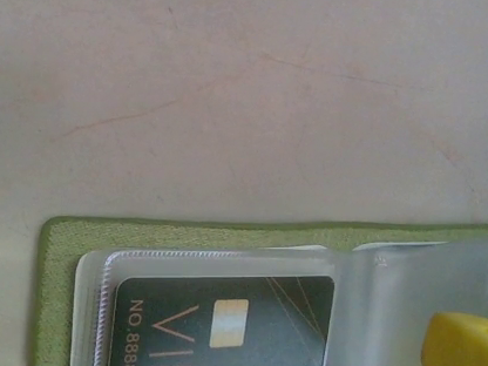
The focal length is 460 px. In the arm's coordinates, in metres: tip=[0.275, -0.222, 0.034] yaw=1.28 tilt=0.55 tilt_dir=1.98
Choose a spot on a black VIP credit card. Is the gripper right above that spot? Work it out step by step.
Black VIP credit card: pixel (218, 356)
Going straight down, the gripper lands at: (171, 318)
Error right in the image: about 0.012 m
Error up in the image: about -0.011 m
Image right, in the arm's axes = (cos(yaw), sin(yaw)) = (cos(1.28), sin(1.28)) = (0.287, 0.958)
Image up, in the arm's axes = (-sin(yaw), cos(yaw)) = (-0.958, 0.287)
Move = error right * image right + error up * image up = 0.012 * (0.287, 0.958) + (-0.011) * (-0.958, 0.287) = (0.014, 0.008) m
Target = tip + move = (0.275, -0.222) + (0.014, 0.008) = (0.289, -0.214) m
Length of the move = sqrt(0.014^2 + 0.008^2) = 0.016 m
Lined up (within 0.02 m)? 0.016 < 0.02, so yes
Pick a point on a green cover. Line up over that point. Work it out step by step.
Green cover: pixel (67, 238)
Going straight down, the gripper lands at: (171, 318)
Error right in the image: about -0.021 m
Error up in the image: about 0.020 m
Image right, in the arm's axes = (cos(yaw), sin(yaw)) = (cos(1.28), sin(1.28)) = (0.287, 0.958)
Image up, in the arm's axes = (-sin(yaw), cos(yaw)) = (-0.958, 0.287)
Move = error right * image right + error up * image up = -0.021 * (0.287, 0.958) + 0.020 * (-0.958, 0.287) = (-0.025, -0.014) m
Target = tip + move = (0.275, -0.222) + (-0.025, -0.014) = (0.250, -0.236) m
Length of the move = sqrt((-0.025)^2 + (-0.014)^2) = 0.029 m
Lined up already (within 0.02 m)? 0.029 >= 0.02, so no
